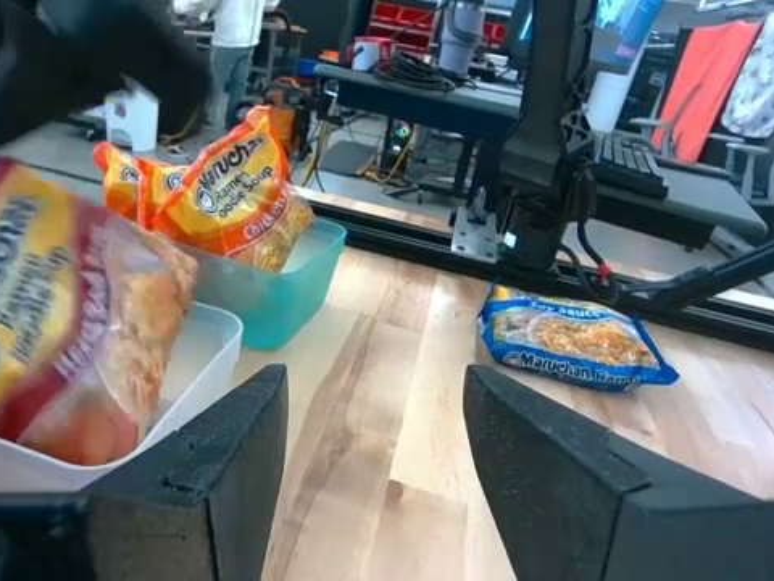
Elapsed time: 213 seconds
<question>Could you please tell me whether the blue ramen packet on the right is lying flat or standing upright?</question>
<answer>The blue packet is lying flat.</answer>
<question>Is the green bin at column 292, row 283 to your left, gripper-wise? Yes or no?</question>
<answer>Yes</answer>
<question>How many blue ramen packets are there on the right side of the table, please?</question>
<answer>There is one blue ramen packet.</answer>
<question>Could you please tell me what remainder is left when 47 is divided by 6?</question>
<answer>The remainder is 5</answer>
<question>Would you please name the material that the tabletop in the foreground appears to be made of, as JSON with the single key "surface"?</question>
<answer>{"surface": "light wood"}</answer>
<question>How far past the fingertips, in the pointing direction, is the green bin at column 292, row 283? A rough figure will do. Write numbers in words.</question>
<answer>Twenty-four centimetres</answer>
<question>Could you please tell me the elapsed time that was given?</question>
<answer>213 seconds</answer>
